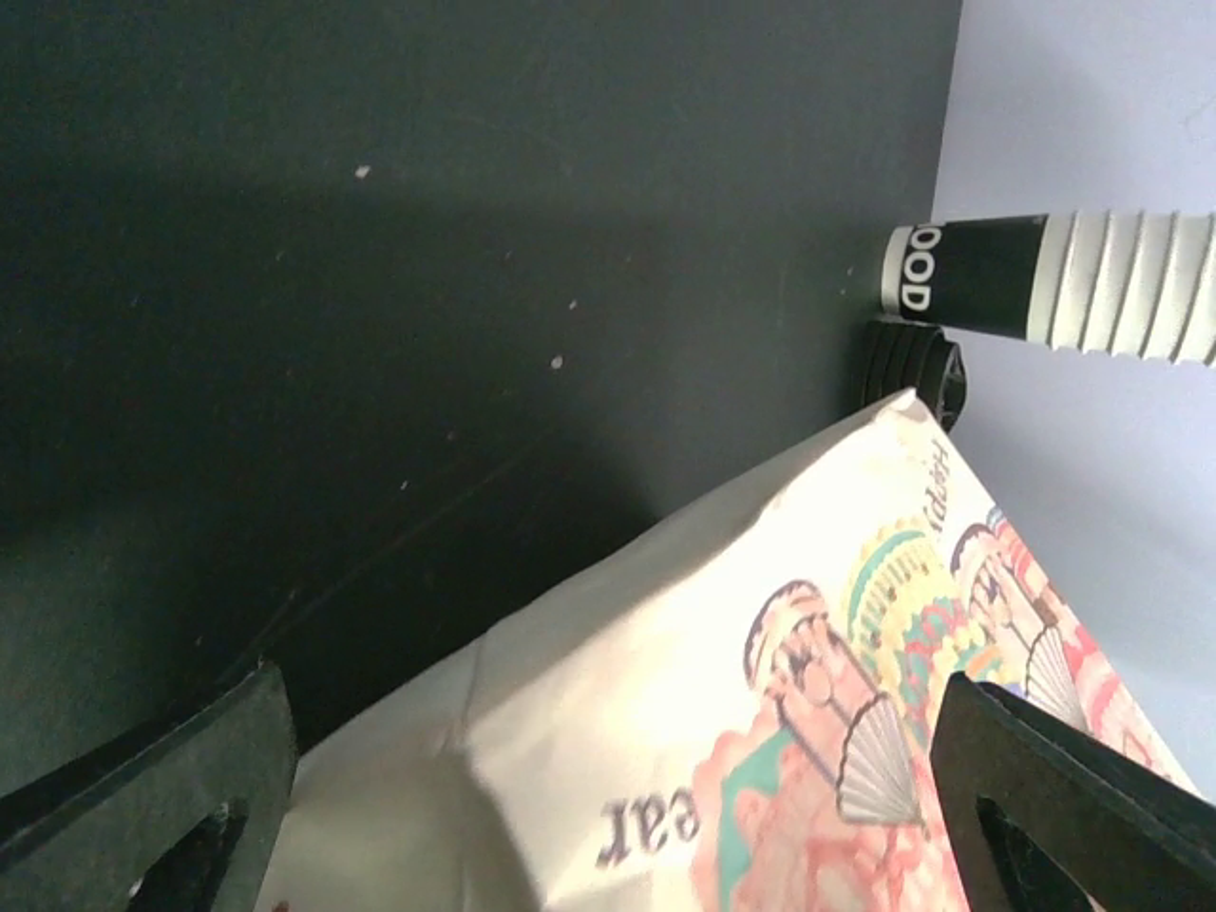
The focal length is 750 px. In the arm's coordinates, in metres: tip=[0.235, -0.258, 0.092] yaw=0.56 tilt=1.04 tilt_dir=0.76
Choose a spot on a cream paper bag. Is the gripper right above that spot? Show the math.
Cream paper bag: pixel (711, 770)
Going straight down, the gripper lands at: (232, 573)
Gap right in the picture ≈ 0.015 m
Gap up in the picture ≈ -0.015 m
Picture right, in the arm's axes = (cos(yaw), sin(yaw)) = (cos(0.56), sin(0.56)) = (0.847, 0.531)
Picture up, in the arm's axes = (-sin(yaw), cos(yaw)) = (-0.531, 0.847)
Move = gap right · picture right + gap up · picture up = 0.015 · (0.847, 0.531) + (-0.015) · (-0.531, 0.847) = (0.021, -0.005) m
New position = tip + move = (0.235, -0.258) + (0.021, -0.005) = (0.256, -0.263) m
Length of the move = √(0.021² + (-0.005)²) = 0.022 m
Lined up (within 0.02 m)? 0.022 ≥ 0.02, so no
